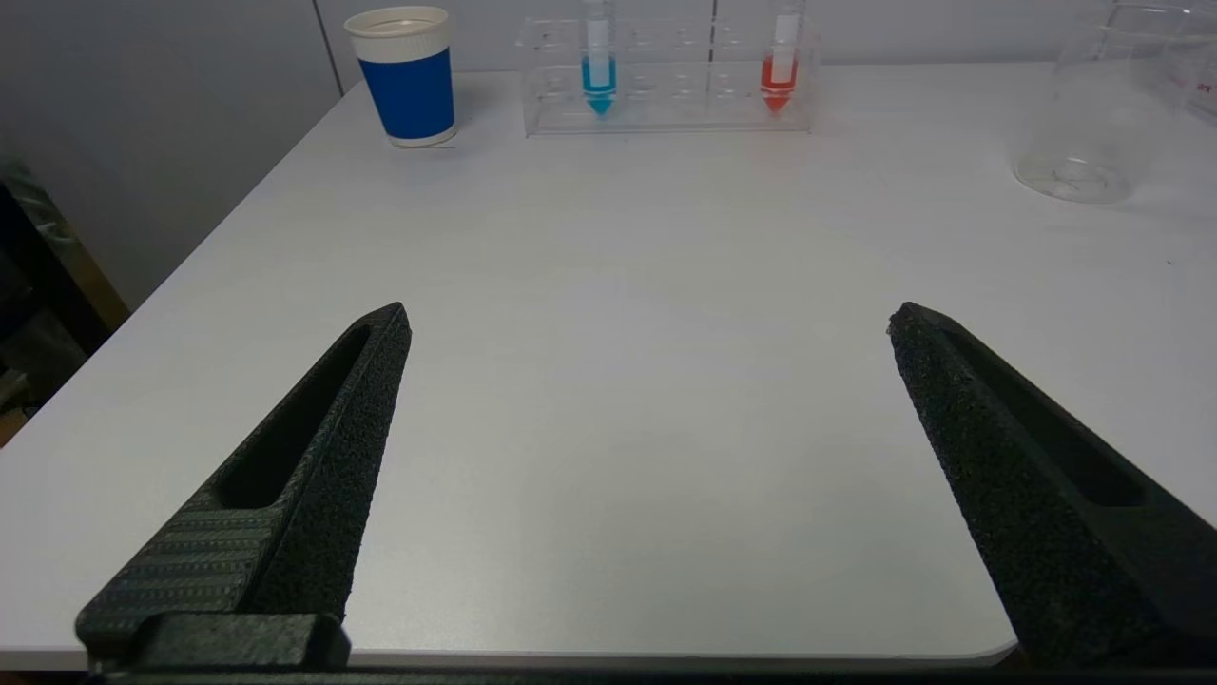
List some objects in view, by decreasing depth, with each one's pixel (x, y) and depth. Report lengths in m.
clear test tube rack: [704, 74], 0.533 m
plastic test tube: [599, 68], 0.491 m
plastic test tube: [781, 68], 0.483 m
blue paper cup: [403, 52], 0.454 m
clear glass beaker: [1123, 79], 0.366 m

